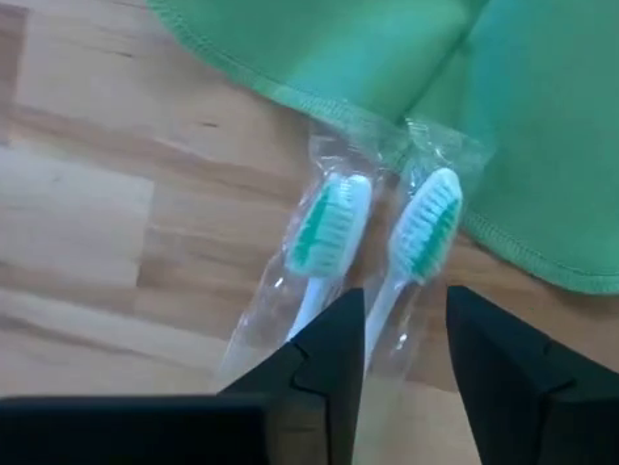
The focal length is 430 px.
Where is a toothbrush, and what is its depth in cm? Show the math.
Position in the image: (327, 241)
Opposite edges: (293, 243), (348, 268)
Size in the image = √((348 - 293)² + (268 - 243)²) = 60 px
Real size ≈ 1.7 cm
Distance from the camera = focal length × real size / size in the image = 430 × 1.7 / 60 = 12.2 cm
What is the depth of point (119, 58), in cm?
13.1
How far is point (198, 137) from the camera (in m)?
0.131
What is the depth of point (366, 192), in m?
0.121
